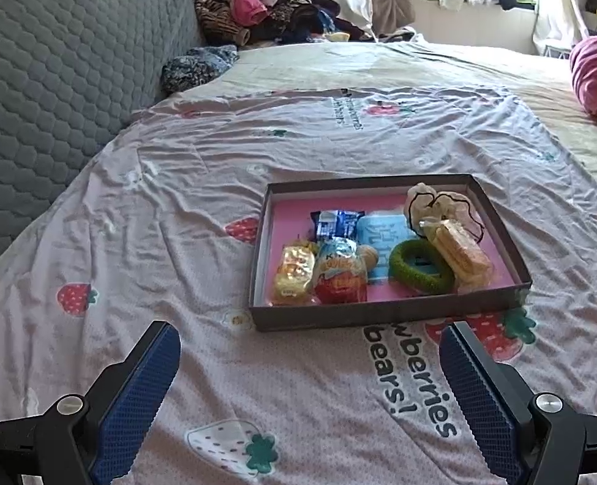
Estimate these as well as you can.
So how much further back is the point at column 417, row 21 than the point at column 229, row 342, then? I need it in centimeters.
Just about 196.6 cm.
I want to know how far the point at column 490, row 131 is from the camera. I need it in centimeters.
It's roughly 66.5 cm from the lens.
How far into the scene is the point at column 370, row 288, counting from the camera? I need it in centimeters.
40.9 cm.
